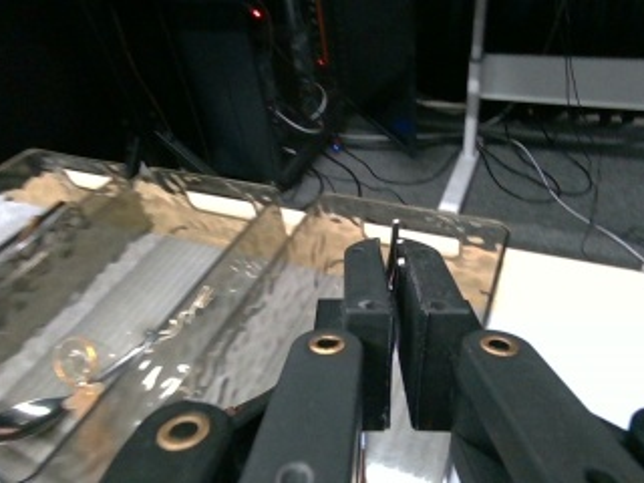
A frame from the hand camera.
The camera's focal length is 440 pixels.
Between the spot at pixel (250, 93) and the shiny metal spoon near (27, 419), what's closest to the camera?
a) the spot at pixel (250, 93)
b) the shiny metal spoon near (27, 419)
b) the shiny metal spoon near (27, 419)
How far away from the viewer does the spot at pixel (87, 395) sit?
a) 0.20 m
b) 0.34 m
b) 0.34 m
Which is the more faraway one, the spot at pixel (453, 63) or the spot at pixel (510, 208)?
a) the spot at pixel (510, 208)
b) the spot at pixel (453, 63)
b) the spot at pixel (453, 63)
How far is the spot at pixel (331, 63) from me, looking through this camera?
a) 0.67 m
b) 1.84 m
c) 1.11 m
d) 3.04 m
b) 1.84 m
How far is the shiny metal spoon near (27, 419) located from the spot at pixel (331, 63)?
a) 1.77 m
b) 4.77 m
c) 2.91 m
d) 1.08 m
a) 1.77 m
